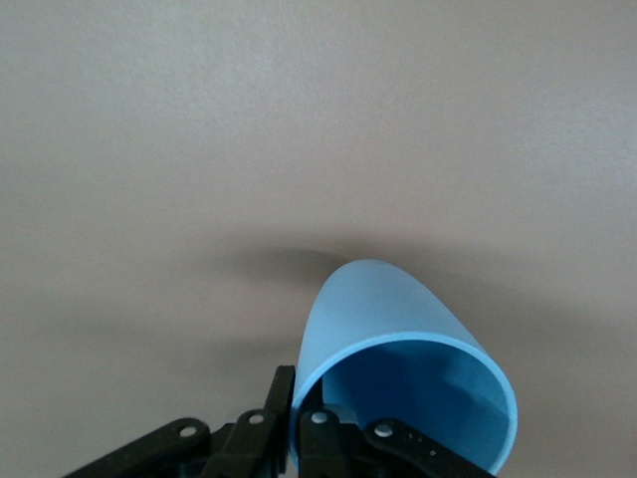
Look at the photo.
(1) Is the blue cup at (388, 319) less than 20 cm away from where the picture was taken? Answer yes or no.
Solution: yes
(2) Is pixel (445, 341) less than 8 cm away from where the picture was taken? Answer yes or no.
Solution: no
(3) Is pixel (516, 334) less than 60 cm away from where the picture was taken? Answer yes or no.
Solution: yes
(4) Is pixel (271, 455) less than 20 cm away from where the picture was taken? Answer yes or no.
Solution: yes
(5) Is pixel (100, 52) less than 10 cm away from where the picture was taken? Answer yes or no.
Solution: no
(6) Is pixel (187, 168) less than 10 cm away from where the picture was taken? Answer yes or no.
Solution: no
